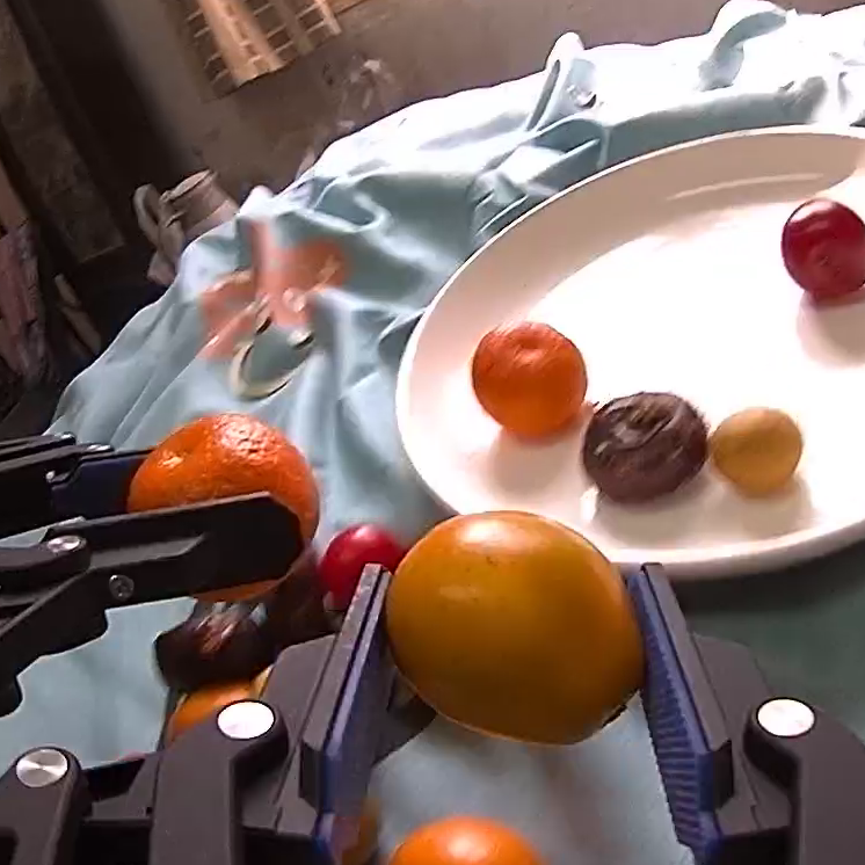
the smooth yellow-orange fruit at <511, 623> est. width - 4.0 centimetres
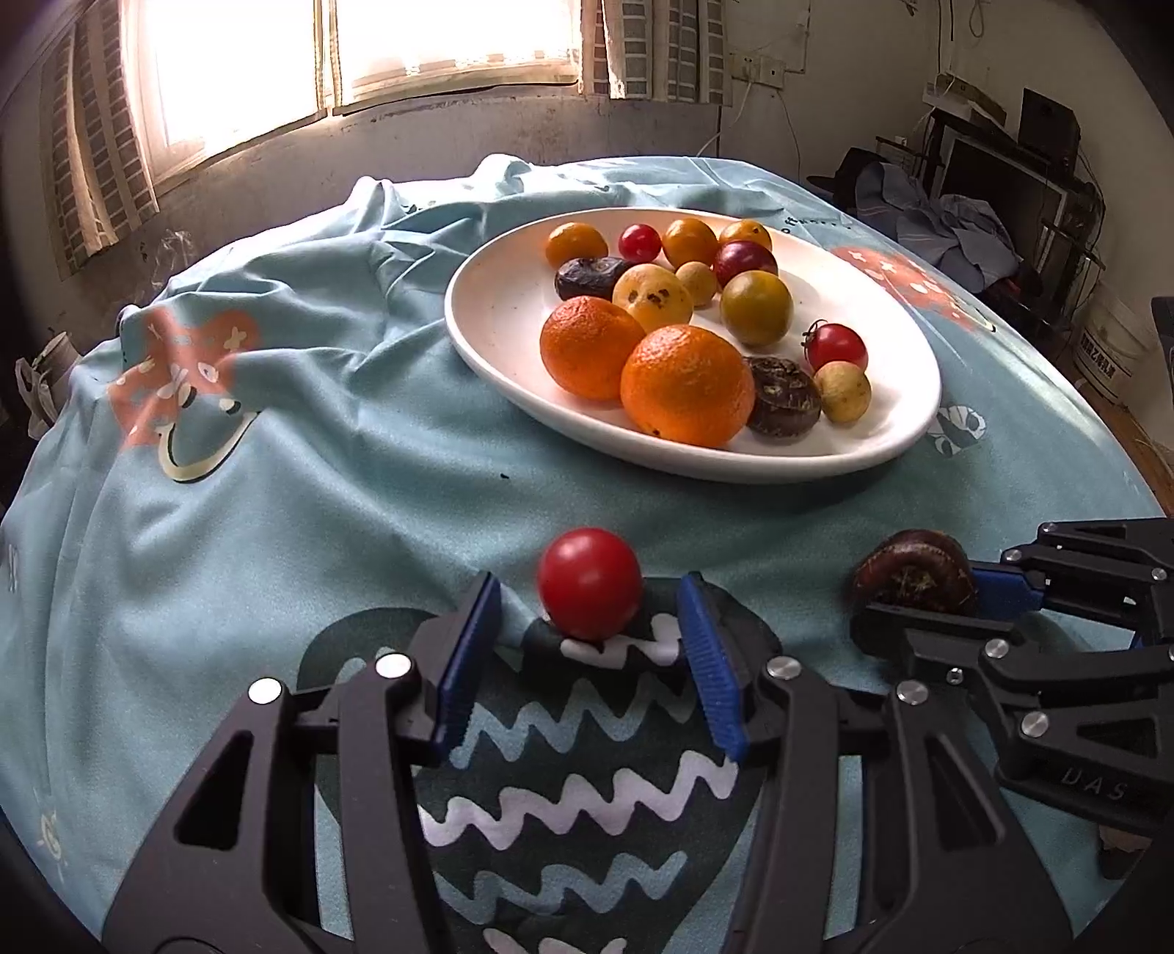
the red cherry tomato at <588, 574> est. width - 2.8 centimetres
